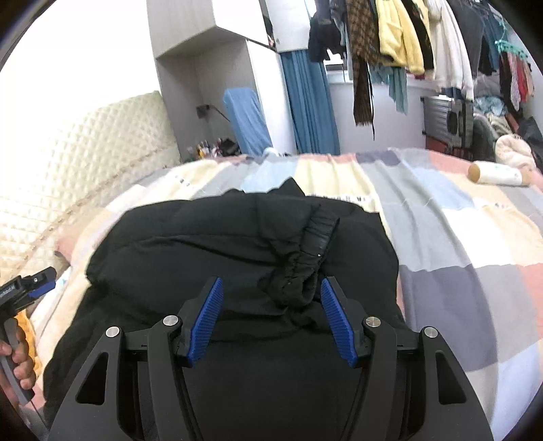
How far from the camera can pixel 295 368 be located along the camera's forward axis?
161mm

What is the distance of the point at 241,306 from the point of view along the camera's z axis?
0.183 metres

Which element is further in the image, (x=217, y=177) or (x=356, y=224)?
(x=217, y=177)

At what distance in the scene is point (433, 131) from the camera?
1294 millimetres

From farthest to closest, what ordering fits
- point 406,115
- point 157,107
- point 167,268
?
point 406,115 > point 157,107 > point 167,268

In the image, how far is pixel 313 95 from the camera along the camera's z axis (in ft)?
5.357

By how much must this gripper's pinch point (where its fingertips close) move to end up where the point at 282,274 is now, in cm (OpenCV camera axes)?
(1.1, 1.1, 6.8)

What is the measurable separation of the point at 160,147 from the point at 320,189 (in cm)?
87.5

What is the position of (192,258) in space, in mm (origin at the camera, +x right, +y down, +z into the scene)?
(-86, 36, 218)

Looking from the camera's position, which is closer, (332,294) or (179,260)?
(332,294)

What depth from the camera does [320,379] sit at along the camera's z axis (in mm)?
148

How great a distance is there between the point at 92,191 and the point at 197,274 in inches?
30.87

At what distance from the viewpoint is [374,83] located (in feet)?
4.750

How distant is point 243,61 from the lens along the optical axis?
39.86 inches

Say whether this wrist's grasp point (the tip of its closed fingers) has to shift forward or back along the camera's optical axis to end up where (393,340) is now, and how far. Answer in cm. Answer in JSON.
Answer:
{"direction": "back", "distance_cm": 7.0}

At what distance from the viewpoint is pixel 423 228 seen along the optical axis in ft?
1.073

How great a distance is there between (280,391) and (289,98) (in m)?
2.072

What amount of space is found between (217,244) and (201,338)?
0.151m

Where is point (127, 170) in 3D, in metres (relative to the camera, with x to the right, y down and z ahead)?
(-0.651, -0.254, 0.769)

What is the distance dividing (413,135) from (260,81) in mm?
1590

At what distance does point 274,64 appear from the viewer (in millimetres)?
1334

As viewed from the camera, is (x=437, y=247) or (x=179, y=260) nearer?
(x=179, y=260)

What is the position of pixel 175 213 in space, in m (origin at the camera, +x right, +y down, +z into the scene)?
(-0.123, -0.015, 0.254)

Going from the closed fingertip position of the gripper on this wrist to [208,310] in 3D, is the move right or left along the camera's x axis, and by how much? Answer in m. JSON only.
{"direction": "left", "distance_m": 0.030}

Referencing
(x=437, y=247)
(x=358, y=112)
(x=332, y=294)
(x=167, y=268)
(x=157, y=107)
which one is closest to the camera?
(x=332, y=294)

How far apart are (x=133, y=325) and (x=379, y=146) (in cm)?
227.5

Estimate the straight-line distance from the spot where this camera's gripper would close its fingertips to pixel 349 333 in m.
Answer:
0.068
